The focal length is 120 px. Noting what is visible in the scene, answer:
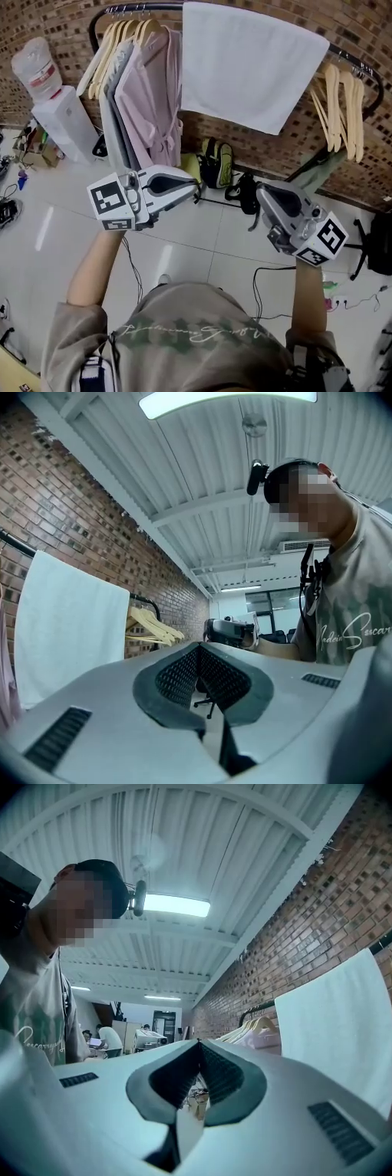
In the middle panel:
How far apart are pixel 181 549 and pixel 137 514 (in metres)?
1.270

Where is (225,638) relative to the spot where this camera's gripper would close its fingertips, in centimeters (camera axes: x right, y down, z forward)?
(5.5, 6.1, 12.8)

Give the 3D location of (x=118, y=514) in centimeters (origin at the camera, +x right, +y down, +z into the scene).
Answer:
(-74.6, -69.7, 87.4)

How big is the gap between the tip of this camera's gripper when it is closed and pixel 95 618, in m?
0.436

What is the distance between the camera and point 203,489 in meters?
1.200

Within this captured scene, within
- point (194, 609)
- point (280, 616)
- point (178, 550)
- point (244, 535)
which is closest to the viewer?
point (244, 535)

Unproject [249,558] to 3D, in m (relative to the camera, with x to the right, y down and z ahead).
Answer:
(1.169, -0.640, 2.324)

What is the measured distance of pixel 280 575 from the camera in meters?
3.676

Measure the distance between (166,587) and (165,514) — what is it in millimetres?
1040

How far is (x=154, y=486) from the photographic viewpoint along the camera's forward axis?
1.112m

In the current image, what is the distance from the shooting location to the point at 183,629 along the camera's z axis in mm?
1997

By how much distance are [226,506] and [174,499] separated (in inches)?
27.92

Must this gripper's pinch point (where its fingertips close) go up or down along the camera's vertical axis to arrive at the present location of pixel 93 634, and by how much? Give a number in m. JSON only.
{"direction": "down", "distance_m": 0.115}

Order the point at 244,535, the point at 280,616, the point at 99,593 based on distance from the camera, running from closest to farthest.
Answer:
the point at 99,593
the point at 244,535
the point at 280,616

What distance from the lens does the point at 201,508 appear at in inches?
50.17

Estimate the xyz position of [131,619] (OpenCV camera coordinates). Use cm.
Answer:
(-35.3, 17.4, 57.5)

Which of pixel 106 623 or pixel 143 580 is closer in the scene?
pixel 106 623

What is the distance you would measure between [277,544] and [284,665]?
2837 mm

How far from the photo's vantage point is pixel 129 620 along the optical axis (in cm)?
56.9

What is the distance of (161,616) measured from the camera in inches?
56.71

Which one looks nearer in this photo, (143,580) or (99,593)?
(99,593)

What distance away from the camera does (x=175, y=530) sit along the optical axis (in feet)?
6.129

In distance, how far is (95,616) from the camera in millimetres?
337

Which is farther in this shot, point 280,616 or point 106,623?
point 280,616

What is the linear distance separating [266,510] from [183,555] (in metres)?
1.836

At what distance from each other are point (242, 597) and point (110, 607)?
13.930ft

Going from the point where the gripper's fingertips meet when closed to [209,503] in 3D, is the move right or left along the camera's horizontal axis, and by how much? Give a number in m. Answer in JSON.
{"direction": "right", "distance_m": 0.152}
